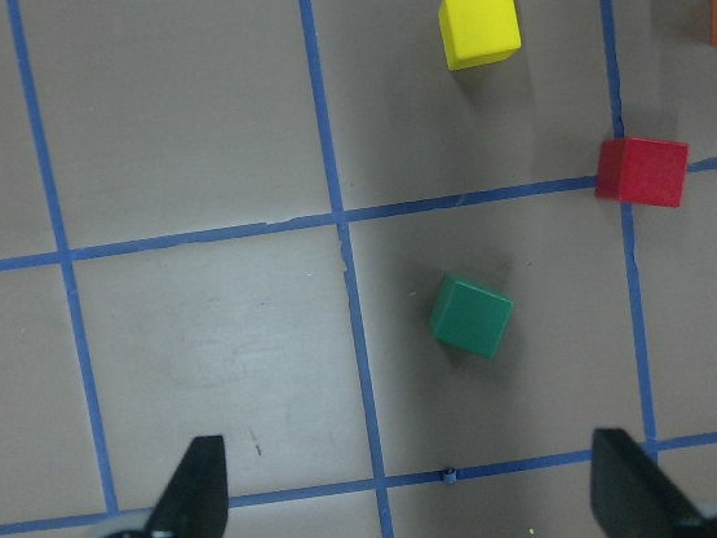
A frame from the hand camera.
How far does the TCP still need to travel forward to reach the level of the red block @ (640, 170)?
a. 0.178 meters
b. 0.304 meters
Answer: b
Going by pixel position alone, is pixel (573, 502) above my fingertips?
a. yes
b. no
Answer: b
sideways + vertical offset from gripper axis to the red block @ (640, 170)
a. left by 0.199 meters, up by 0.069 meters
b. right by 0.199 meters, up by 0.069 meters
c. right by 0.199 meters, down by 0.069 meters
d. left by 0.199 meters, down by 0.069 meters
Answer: b
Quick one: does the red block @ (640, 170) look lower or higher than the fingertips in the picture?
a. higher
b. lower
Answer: a
